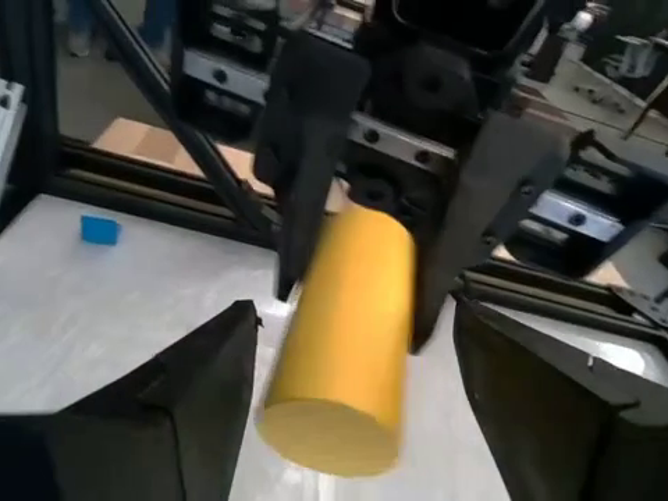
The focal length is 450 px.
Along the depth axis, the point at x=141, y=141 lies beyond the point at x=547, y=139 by 395 millimetres.
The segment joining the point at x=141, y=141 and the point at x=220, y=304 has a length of 268 millimetres.
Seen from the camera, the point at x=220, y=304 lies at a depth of 395 millimetres.
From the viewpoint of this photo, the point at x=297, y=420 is 87 millimetres away.
